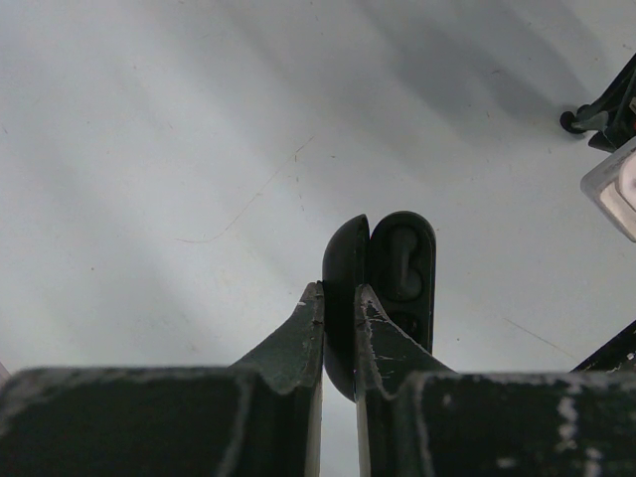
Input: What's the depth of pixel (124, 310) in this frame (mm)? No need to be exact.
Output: 434
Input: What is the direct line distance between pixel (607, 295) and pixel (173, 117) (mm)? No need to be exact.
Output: 429
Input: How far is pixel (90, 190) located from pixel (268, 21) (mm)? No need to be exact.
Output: 239
